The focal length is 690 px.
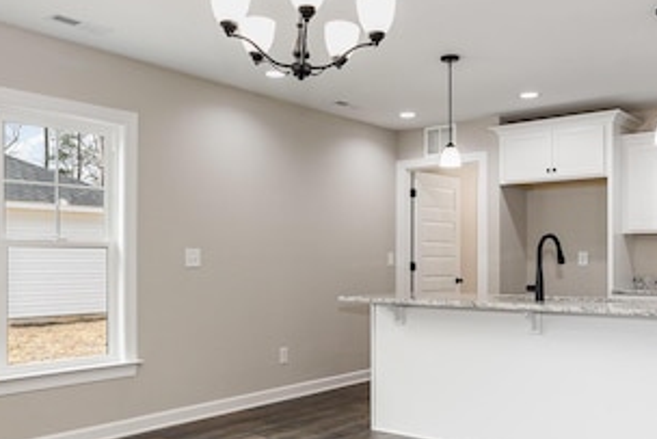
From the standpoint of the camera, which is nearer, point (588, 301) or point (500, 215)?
point (588, 301)

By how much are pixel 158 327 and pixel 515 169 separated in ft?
11.2

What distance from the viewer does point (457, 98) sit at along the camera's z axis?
234 inches

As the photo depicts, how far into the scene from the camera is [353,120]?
22.1 feet

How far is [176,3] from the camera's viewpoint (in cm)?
381

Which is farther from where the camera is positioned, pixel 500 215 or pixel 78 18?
pixel 500 215

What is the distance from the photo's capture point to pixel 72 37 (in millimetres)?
4411

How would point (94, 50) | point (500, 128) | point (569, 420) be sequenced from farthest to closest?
point (500, 128) > point (94, 50) > point (569, 420)

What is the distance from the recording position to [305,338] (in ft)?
19.9

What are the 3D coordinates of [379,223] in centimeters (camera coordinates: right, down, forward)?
(51, 6, 699)

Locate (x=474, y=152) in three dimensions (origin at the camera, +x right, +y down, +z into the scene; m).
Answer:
(1.39, -0.62, 6.70)

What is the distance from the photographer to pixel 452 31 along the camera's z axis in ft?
14.0

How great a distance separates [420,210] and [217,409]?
315cm

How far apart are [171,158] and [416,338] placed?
215cm

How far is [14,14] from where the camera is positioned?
4.00 metres

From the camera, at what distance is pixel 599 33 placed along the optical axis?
4258mm

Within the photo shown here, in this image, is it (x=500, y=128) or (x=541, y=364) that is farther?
(x=500, y=128)

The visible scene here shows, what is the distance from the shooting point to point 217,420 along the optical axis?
16.4 feet

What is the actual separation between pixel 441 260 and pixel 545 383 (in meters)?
3.57

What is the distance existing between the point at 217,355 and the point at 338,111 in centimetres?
250

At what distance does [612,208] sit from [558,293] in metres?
1.11

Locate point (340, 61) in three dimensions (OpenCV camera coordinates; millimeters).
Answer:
(49, -620, 2853)

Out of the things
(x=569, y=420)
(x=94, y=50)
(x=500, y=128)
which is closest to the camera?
(x=569, y=420)
